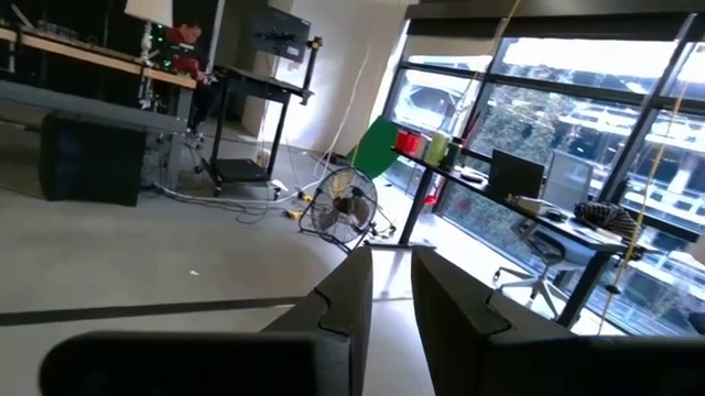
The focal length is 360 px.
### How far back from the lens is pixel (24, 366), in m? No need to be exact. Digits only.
1.02

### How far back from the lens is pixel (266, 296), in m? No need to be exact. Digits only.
1.71

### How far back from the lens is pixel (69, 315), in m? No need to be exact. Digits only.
1.24

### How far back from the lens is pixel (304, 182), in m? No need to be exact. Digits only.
3.49

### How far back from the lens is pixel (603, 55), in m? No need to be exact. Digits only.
2.87

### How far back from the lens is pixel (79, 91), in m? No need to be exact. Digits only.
2.28

